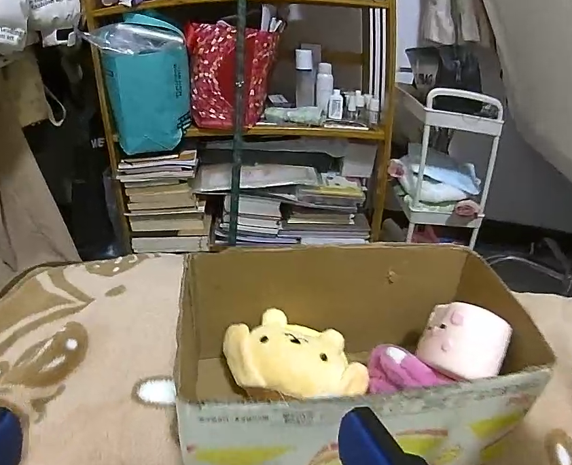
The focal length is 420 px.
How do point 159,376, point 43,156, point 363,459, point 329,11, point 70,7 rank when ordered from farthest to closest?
point 329,11
point 43,156
point 70,7
point 159,376
point 363,459

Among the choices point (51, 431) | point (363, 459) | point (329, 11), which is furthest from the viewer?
point (329, 11)

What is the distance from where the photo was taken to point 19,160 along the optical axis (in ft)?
2.70

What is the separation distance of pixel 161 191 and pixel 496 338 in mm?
880

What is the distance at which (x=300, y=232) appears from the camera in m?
1.13

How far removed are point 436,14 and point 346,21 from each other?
10.28 inches

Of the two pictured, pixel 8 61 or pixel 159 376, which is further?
pixel 8 61

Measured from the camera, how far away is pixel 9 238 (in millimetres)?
888

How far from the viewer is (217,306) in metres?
0.32

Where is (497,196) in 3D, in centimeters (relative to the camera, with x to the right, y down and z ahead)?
(77.7, -15.4, 138.2)

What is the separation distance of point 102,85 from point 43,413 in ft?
2.58

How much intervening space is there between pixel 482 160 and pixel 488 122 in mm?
439

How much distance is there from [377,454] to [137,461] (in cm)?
23.5

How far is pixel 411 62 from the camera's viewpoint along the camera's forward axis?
0.98 meters

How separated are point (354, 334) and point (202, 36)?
758 millimetres

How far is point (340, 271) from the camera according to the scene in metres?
0.33

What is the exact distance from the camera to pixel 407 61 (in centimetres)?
103.9

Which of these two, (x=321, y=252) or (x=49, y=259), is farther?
(x=49, y=259)

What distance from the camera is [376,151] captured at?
1070 millimetres

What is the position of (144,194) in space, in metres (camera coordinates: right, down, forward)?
(-0.346, -0.101, 0.996)

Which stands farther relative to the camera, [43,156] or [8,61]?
[43,156]

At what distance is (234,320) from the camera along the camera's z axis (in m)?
0.33

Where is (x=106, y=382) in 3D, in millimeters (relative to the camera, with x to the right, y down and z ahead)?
(-151, 128, 317)
